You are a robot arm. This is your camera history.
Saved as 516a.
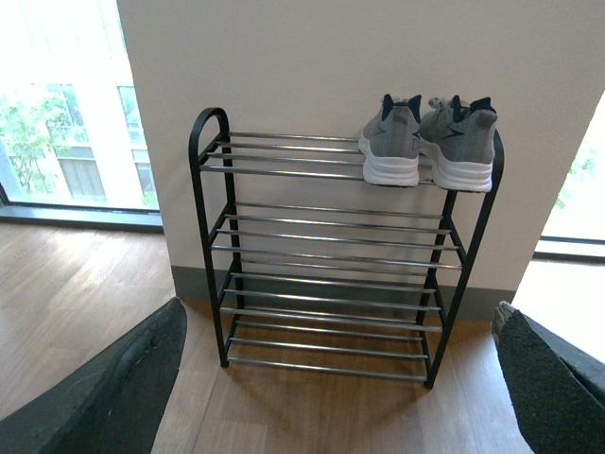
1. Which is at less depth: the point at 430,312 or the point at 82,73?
point at 430,312
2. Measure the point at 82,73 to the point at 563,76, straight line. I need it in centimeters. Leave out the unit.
143.2
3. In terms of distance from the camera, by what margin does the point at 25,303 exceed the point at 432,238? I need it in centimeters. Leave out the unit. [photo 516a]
22.3
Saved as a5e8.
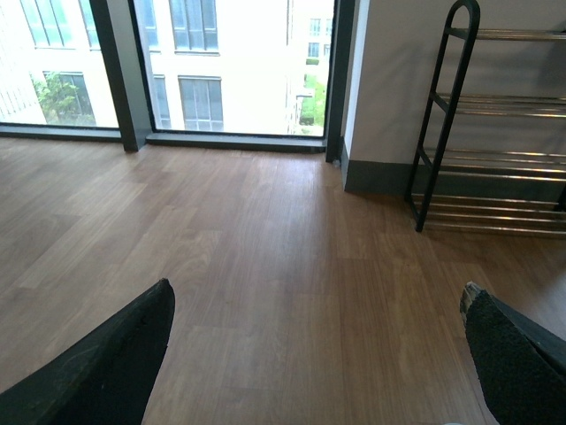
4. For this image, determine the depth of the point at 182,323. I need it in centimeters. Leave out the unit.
70.6
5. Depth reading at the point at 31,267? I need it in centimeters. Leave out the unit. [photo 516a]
125.6
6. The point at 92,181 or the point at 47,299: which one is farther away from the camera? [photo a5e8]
point at 92,181
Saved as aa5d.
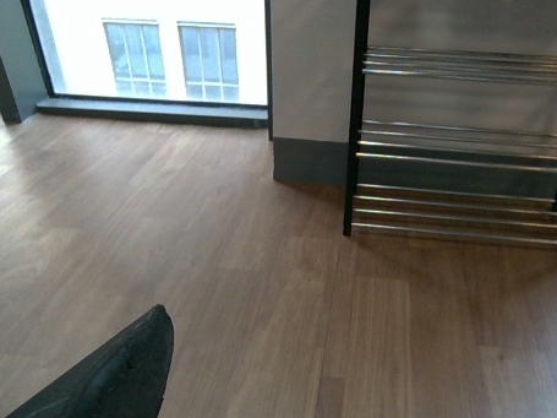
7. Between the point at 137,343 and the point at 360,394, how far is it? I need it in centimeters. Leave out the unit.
66.5
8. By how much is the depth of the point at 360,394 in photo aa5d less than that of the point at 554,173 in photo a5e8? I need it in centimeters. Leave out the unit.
41.4
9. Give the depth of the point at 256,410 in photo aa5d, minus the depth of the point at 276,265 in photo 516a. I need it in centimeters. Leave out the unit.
-29.7
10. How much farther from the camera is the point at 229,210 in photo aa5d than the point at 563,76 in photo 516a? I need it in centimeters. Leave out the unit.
48.3
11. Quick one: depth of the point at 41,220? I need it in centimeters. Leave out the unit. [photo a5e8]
103.3
